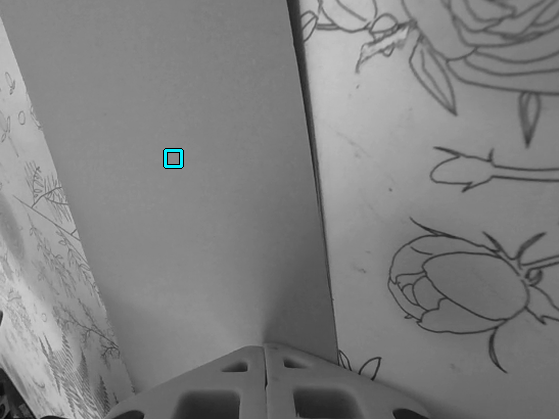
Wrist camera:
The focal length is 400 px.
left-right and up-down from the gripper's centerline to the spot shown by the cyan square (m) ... left 0.02 and up 0.04
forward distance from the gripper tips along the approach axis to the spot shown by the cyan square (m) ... 0.02
